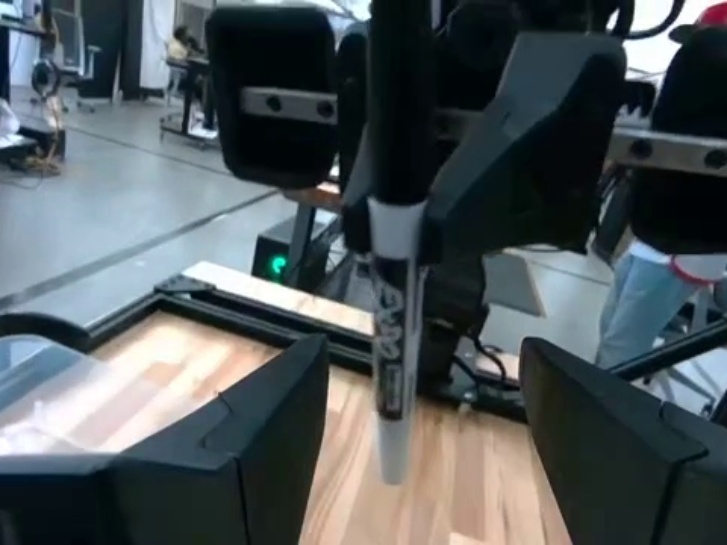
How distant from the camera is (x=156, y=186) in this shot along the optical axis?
4.671 m

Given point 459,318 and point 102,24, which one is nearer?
point 459,318

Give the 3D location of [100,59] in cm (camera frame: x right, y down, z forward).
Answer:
(-291.6, -237.0, 559.1)

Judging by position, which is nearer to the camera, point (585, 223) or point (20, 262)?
point (585, 223)

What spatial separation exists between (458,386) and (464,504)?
17.7 cm

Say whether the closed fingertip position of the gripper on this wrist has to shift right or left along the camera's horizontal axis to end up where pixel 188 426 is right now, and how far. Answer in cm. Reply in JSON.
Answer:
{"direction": "left", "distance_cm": 3.9}

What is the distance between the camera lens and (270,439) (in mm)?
66

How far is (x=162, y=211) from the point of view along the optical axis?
4.088 meters

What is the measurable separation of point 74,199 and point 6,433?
402.2 centimetres

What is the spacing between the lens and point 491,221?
11.2cm

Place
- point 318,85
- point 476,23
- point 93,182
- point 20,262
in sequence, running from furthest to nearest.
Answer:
1. point 93,182
2. point 20,262
3. point 318,85
4. point 476,23

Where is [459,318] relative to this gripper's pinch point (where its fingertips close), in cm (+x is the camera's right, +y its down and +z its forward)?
(9.9, 3.5, 47.1)

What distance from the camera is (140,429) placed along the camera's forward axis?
46.2 centimetres

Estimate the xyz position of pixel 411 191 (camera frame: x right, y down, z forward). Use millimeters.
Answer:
(9, -14, 87)

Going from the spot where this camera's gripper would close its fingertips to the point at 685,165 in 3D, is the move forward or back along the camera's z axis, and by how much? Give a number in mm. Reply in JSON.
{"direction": "forward", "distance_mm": 27}

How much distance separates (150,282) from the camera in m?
2.885

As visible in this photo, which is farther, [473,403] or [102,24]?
[102,24]

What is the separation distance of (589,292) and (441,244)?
178.65 inches

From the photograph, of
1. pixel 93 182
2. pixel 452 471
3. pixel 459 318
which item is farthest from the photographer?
pixel 93 182

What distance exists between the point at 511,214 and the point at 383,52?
0.060m

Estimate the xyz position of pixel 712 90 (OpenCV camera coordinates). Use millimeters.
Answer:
(99, -52, 132)

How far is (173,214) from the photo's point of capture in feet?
13.341

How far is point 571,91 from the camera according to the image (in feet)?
0.399

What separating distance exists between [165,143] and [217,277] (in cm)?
545.6

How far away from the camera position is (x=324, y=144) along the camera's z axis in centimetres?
19.1

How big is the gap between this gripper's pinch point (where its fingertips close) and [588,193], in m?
0.069

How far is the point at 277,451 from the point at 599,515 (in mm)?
51
